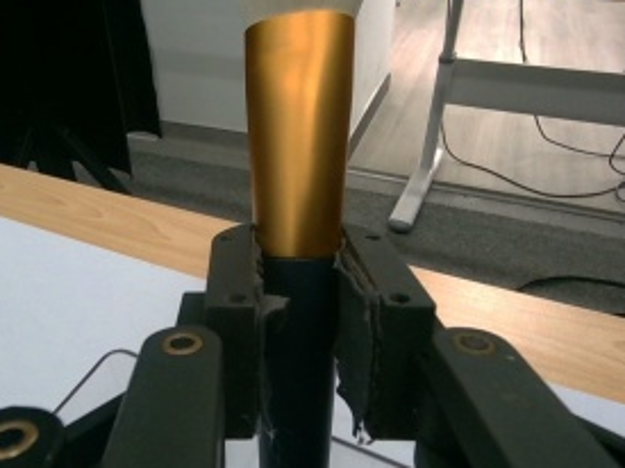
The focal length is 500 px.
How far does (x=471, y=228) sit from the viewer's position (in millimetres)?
1575

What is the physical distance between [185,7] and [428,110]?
1157 mm

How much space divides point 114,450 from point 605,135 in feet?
7.833

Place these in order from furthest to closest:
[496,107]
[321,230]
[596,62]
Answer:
[596,62] > [496,107] > [321,230]

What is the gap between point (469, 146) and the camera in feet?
6.546

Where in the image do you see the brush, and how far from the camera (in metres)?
(296, 132), 0.090 metres

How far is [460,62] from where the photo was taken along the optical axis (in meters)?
1.569

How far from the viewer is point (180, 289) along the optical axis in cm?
36.2

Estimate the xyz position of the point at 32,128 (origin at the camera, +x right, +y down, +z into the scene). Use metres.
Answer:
(-0.841, -0.320, 1.397)

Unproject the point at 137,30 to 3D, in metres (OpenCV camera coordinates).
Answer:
(-0.638, -0.743, 1.745)

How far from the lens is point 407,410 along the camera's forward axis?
82mm

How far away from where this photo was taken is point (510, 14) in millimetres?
3309

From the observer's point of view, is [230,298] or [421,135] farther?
[421,135]

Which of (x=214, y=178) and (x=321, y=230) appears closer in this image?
(x=321, y=230)

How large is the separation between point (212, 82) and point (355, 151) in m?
0.609

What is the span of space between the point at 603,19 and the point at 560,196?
215.9 centimetres

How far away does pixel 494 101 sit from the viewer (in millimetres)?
1602

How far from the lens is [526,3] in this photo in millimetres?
3559
